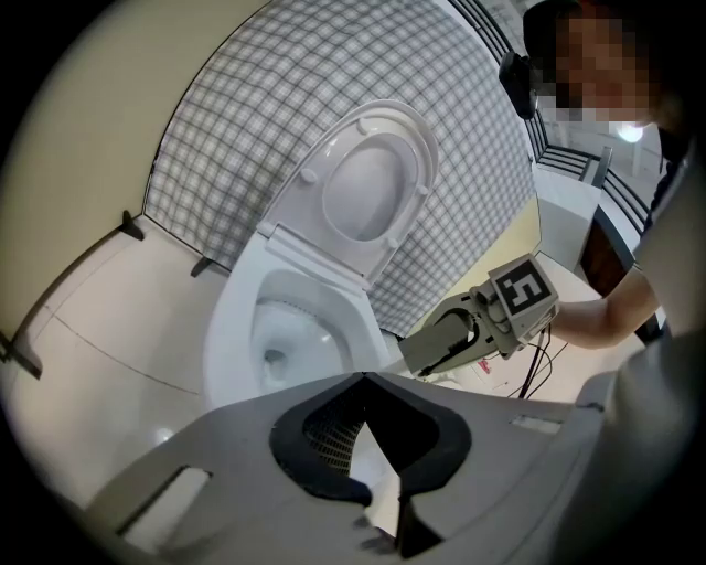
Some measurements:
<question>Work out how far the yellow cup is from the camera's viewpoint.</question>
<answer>I can't tell, because I don't see any yellow cup.</answer>
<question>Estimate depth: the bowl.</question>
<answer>Roughly 18.4 centimetres.</answer>
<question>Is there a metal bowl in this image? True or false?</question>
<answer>False</answer>
